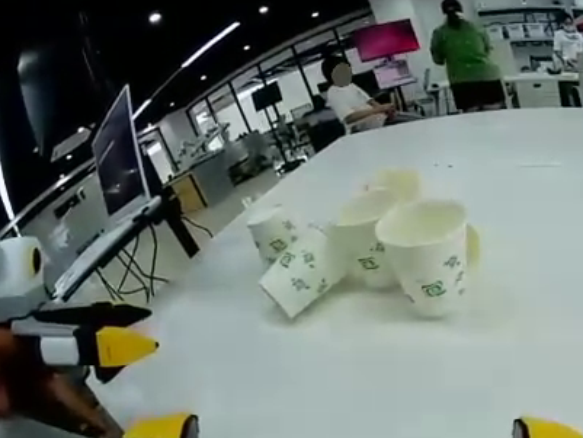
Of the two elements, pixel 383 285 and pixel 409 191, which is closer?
pixel 383 285

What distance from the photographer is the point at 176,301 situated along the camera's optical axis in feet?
1.64

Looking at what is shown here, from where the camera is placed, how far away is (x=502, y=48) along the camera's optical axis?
1947 millimetres

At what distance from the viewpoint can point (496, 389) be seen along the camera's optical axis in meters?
0.14

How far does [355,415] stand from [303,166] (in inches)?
34.84

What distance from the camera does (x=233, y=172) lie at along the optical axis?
4.97 meters

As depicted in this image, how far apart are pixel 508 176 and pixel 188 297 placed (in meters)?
0.57

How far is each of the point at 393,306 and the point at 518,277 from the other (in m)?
0.13

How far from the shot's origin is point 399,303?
267mm

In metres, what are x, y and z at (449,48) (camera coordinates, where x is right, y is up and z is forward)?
(1.063, 1.331, 1.799)

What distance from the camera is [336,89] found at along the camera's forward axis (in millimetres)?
2137

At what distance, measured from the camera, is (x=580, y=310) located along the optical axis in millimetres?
153

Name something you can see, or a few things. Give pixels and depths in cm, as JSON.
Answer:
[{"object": "monitor", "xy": [119, 147], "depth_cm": 56.6}]

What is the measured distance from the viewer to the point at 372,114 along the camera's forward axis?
216.2 centimetres

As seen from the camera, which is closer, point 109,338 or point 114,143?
point 109,338

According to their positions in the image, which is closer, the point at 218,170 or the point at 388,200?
the point at 388,200

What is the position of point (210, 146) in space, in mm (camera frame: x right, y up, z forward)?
(-1421, 1268, 5055)
